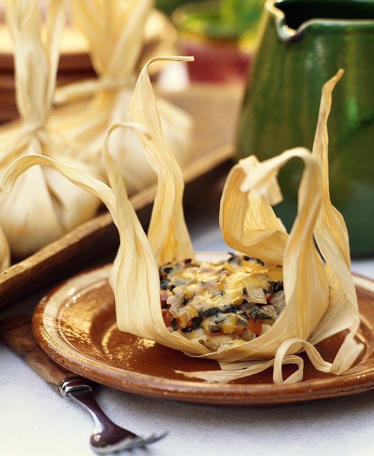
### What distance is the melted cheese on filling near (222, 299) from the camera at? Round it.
About 23 inches

